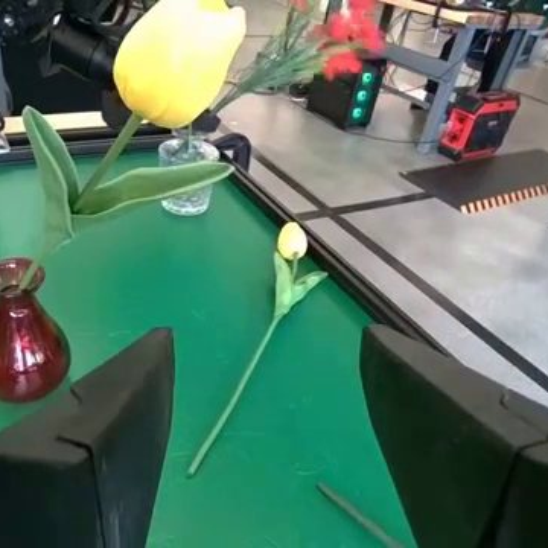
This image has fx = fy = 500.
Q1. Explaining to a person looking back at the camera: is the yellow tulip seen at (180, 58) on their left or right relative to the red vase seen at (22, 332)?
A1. left

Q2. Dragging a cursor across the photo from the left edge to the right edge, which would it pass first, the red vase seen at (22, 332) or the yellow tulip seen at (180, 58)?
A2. the red vase

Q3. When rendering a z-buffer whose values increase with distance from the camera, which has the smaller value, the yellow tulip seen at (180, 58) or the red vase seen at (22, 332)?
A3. the yellow tulip

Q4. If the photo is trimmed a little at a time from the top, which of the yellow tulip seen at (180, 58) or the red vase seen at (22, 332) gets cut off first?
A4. the yellow tulip

